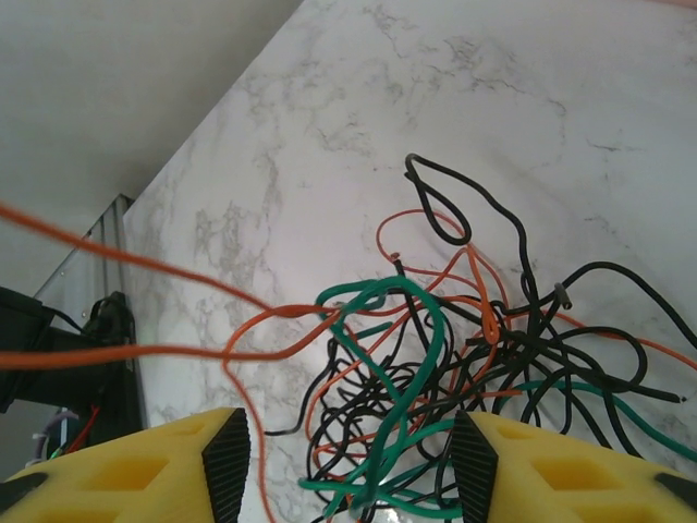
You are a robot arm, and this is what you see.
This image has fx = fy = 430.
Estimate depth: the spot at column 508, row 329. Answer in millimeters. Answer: Depth: 193 mm.
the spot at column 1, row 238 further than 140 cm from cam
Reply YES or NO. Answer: NO
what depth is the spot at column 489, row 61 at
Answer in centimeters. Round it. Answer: Roughly 28 cm.
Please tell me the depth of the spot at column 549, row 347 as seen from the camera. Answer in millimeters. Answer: The spot at column 549, row 347 sits about 180 mm away.
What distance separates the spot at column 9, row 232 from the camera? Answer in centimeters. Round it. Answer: That's 58 cm.
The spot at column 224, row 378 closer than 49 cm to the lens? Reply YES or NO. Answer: YES
